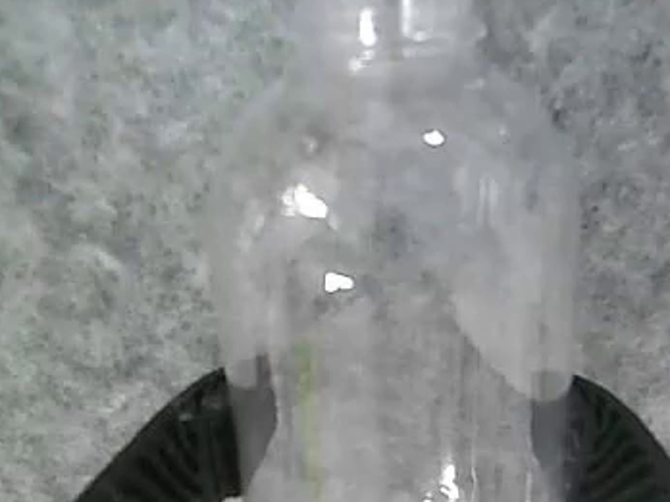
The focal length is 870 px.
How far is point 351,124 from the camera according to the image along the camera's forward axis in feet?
0.354

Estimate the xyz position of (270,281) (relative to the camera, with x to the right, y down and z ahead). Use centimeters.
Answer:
(-0.8, 0.4, 11.7)

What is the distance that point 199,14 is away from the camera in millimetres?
113

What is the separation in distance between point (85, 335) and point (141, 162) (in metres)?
0.029

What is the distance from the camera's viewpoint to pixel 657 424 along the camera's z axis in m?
0.130

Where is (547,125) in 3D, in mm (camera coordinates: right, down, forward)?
(28, -16, 112)

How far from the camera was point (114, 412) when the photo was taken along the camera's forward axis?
13.7 cm

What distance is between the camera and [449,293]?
4.52 inches

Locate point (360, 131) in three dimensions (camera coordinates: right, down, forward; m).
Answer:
(0.003, -0.015, 0.108)

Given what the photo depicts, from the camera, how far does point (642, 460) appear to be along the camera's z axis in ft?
0.334

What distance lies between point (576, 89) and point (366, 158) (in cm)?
3.0

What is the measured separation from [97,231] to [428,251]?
0.155 feet

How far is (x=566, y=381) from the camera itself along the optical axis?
12.1 centimetres

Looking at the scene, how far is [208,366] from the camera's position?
132mm

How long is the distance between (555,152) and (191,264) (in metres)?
0.053

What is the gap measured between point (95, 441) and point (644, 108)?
9.6cm

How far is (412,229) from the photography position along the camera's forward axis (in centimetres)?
11.2
